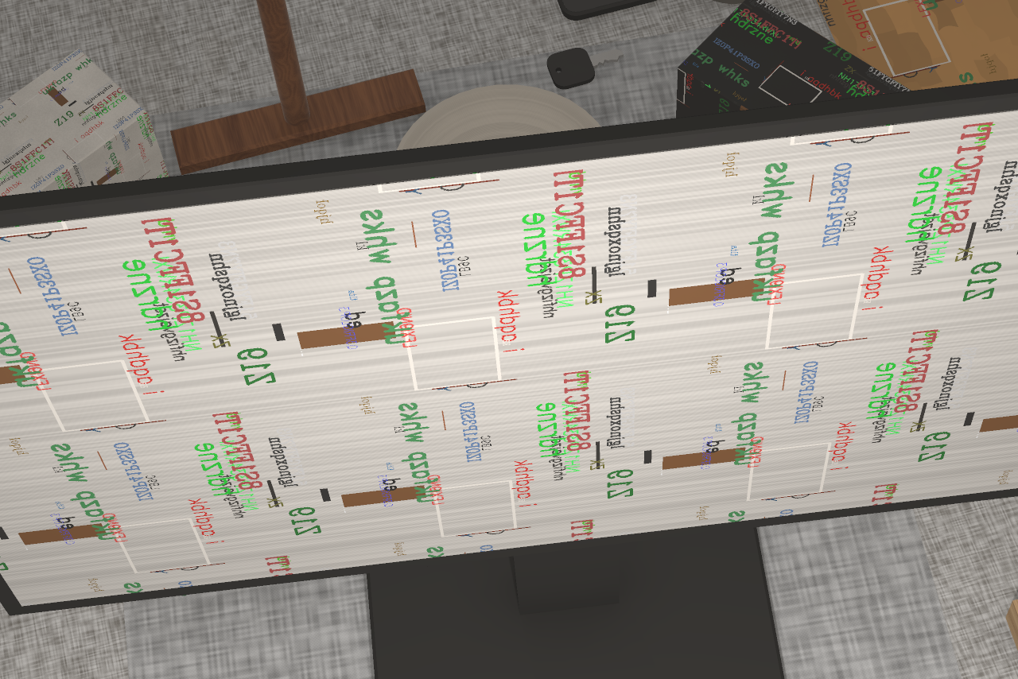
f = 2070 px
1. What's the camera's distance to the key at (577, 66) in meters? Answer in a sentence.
In camera coordinates, the key at (577, 66) has a depth of 1.33 metres.
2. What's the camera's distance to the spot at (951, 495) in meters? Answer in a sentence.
In camera coordinates, the spot at (951, 495) has a depth of 1.04 metres.
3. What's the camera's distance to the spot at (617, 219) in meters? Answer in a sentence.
In camera coordinates, the spot at (617, 219) has a depth of 0.78 metres.
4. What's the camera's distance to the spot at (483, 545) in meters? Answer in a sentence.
In camera coordinates, the spot at (483, 545) has a depth of 1.03 metres.
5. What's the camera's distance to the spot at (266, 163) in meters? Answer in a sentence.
In camera coordinates, the spot at (266, 163) has a depth of 1.31 metres.
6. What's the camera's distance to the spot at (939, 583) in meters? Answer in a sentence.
In camera coordinates, the spot at (939, 583) has a depth of 1.14 metres.
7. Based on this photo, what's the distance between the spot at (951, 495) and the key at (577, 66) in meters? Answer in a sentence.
The estimated distance from the key at (577, 66) to the spot at (951, 495) is 0.43 metres.
